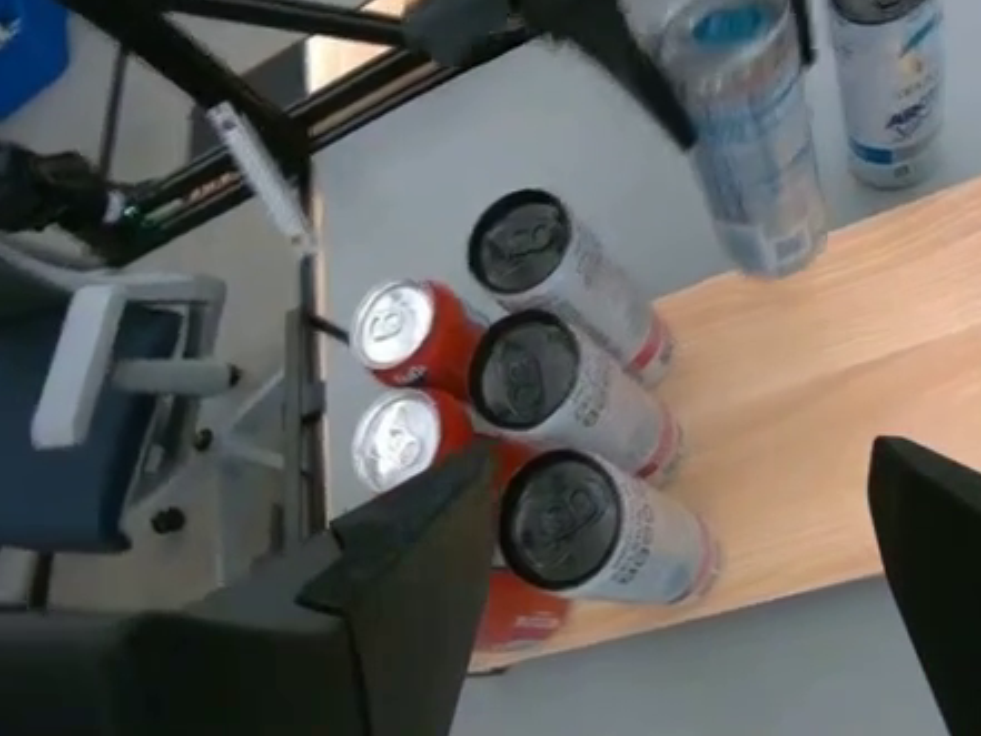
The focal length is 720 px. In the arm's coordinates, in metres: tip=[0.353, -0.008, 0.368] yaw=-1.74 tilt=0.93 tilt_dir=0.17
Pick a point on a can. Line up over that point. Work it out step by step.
Can: at (748, 132)
Where the gripper would land: (884, 660)
Offset right in the image ≈ 0.001 m
Offset up in the image ≈ 0.170 m
Image right, in the arm's axes = (cos(yaw), sin(yaw)) = (cos(-1.74), sin(-1.74)) = (-0.168, -0.986)
Image up, in the arm's axes = (-sin(yaw), cos(yaw)) = (0.986, -0.168)
Move = offset right × image right + offset up × image up = 0.001 × (-0.168, -0.986) + 0.170 × (0.986, -0.168) = (0.167, -0.030) m
New position = tip + move = (0.353, -0.008) + (0.167, -0.030) = (0.520, -0.038) m
Distance to move = √(0.167² + (-0.030)²) = 0.170 m
Lined up before moving (within 0.02 m)? 0.170 ≥ 0.02, so no
